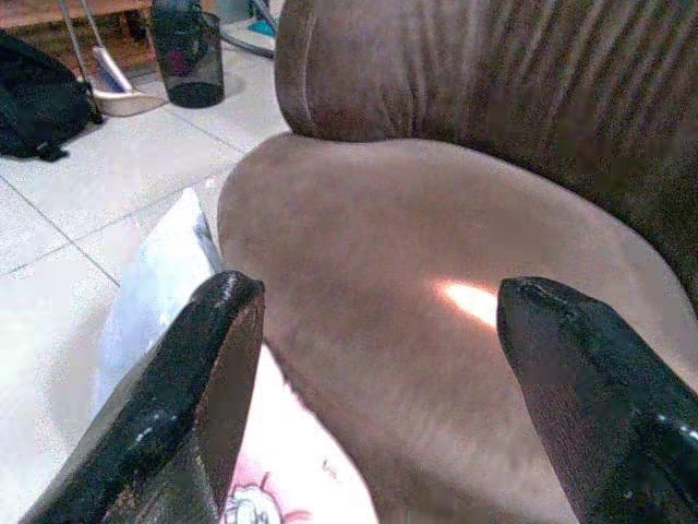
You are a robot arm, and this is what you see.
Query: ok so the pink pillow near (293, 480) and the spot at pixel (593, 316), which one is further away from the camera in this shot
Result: pink pillow near (293, 480)
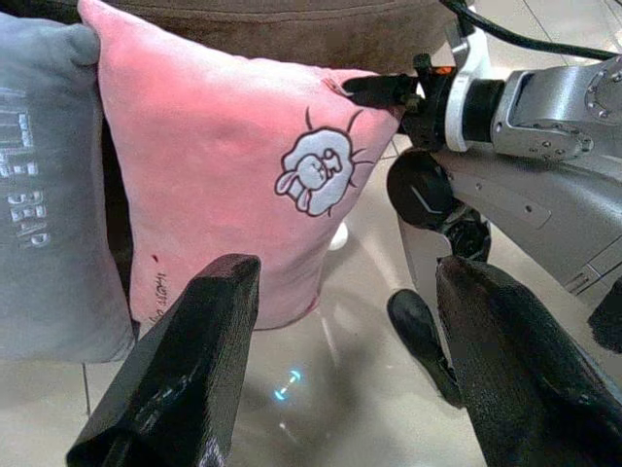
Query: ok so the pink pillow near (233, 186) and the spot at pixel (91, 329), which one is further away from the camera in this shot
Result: spot at pixel (91, 329)
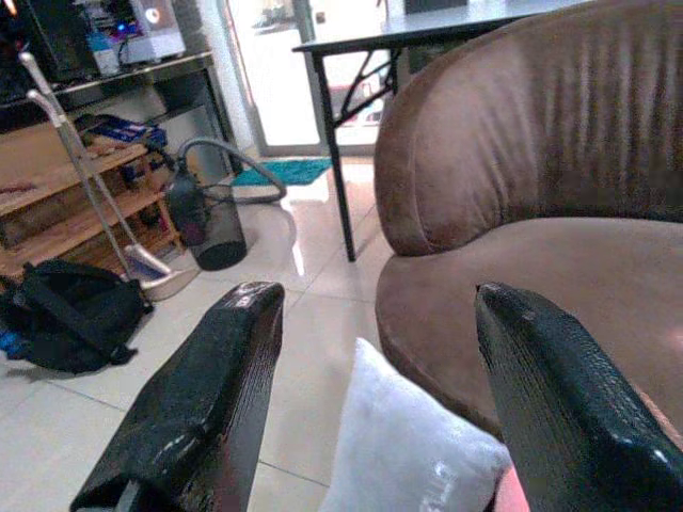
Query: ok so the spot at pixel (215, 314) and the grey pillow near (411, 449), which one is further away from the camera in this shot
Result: grey pillow near (411, 449)
